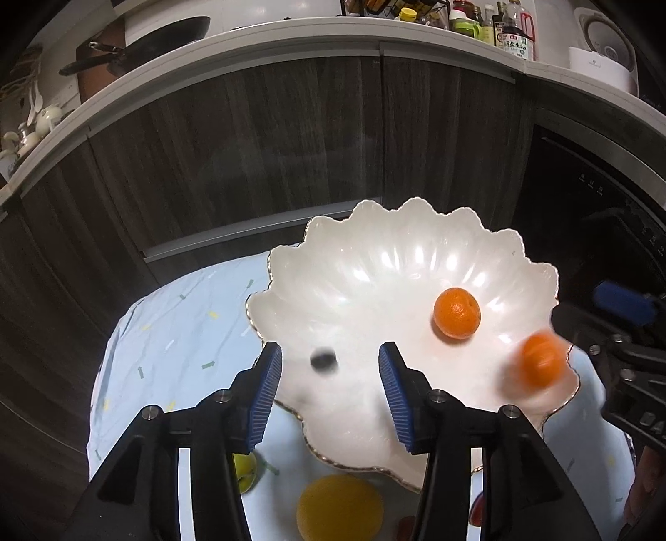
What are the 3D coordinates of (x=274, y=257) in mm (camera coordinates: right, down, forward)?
(-50, -24, 230)

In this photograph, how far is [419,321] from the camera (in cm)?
24.0

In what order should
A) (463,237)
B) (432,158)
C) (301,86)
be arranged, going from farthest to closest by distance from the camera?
1. (432,158)
2. (301,86)
3. (463,237)

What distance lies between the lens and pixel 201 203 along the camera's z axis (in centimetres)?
45.9

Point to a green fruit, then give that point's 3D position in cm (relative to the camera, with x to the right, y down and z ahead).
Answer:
(246,472), at (-5.7, 12.9, 13.3)

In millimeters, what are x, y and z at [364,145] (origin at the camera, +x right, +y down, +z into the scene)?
(68, -268, 446)

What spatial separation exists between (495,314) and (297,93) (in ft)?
1.465

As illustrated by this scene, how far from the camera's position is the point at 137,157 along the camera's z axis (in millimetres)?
348

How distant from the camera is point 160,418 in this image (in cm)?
6.1

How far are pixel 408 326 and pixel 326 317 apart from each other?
3.18 inches

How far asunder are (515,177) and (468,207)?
176mm

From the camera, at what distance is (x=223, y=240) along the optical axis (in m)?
0.524

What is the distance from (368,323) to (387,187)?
379 mm

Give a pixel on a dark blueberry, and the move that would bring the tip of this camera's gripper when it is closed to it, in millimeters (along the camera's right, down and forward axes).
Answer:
(324, 360), offset (-5, 32, 84)

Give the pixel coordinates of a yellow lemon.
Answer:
(339,508)

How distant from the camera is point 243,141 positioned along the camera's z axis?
0.396 metres

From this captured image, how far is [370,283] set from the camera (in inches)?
11.01

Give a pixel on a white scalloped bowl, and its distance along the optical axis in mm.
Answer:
(375, 266), 286 mm

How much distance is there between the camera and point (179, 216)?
465 millimetres

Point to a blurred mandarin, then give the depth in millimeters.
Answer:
(539, 361), 129 millimeters

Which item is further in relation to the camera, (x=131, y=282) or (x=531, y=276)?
(x=131, y=282)

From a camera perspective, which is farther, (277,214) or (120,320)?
(277,214)
